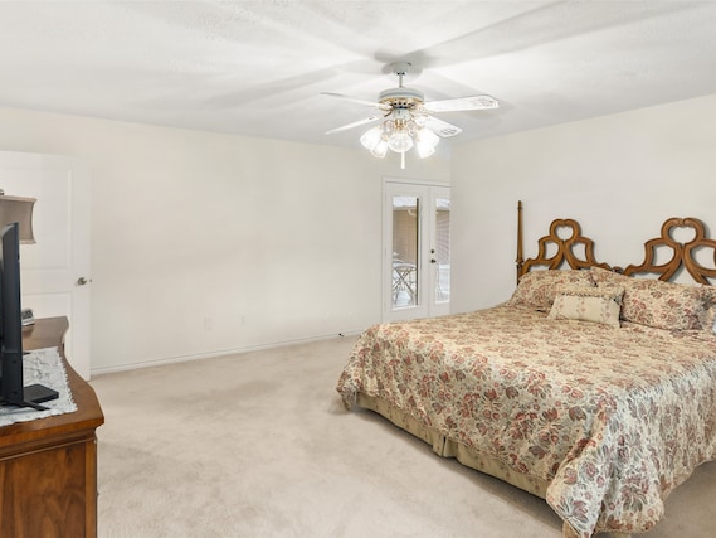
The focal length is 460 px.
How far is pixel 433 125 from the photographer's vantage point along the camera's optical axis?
3.06 metres

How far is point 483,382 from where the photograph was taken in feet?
7.77

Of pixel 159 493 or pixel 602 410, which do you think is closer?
pixel 602 410

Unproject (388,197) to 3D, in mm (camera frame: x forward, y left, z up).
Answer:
(5942, -396, 932)

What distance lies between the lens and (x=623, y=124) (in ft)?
12.4

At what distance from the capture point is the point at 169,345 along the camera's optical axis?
456 cm

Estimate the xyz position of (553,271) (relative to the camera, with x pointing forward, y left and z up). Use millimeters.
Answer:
(4143, -1781, -22)

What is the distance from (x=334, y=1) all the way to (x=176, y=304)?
3416 millimetres

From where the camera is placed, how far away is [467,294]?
5236 mm

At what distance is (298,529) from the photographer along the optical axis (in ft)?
6.61

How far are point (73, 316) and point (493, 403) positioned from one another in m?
3.43

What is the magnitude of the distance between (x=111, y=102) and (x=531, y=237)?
3.91 meters

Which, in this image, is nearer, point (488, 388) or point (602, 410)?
point (602, 410)

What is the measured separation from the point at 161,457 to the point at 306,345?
8.69 ft

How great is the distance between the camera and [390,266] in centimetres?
604

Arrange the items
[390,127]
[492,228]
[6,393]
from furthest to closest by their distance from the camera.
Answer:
[492,228]
[390,127]
[6,393]

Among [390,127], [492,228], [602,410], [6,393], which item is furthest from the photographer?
[492,228]

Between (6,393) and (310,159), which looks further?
(310,159)

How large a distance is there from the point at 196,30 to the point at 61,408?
191 centimetres

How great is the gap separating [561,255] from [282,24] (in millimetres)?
3215

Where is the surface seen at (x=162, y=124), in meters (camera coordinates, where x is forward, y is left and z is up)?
(4.30, 1.81, 1.35)

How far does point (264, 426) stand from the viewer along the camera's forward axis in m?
3.07

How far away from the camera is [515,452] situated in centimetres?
218
